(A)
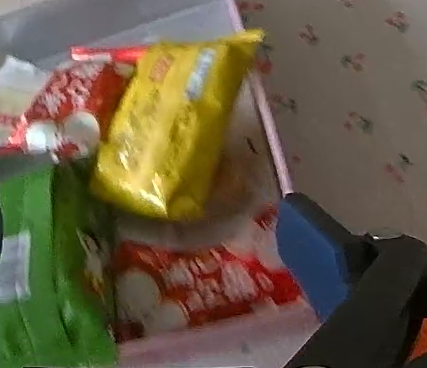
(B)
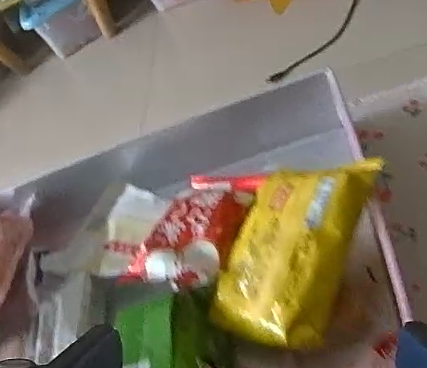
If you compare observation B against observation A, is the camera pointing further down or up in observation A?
down
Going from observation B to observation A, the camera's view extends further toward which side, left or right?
right
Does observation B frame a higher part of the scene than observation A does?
yes
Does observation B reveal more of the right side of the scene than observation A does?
no
